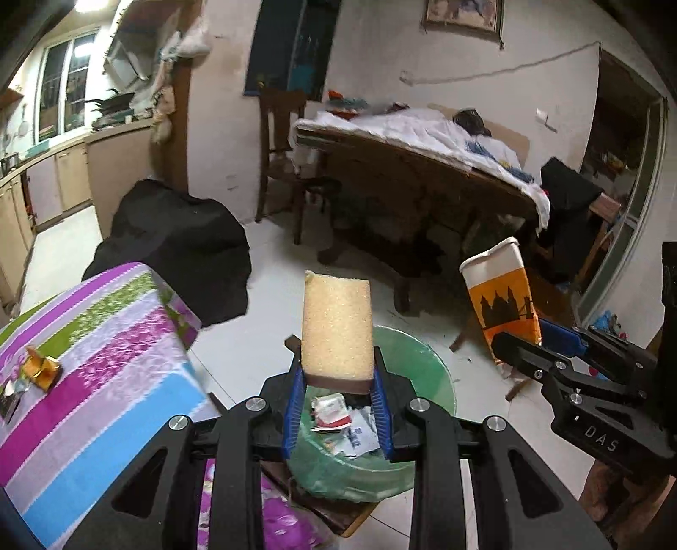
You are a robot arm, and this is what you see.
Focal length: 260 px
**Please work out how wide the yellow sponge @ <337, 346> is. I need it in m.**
About 0.029 meters

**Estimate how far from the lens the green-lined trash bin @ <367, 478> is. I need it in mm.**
About 237 millimeters

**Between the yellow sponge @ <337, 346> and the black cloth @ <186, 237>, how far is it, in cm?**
About 111.3 centimeters

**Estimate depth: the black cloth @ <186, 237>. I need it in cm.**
About 97.2 centimeters

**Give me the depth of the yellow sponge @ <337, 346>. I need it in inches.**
About 4.1 inches

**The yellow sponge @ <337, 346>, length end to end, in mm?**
About 50 millimeters

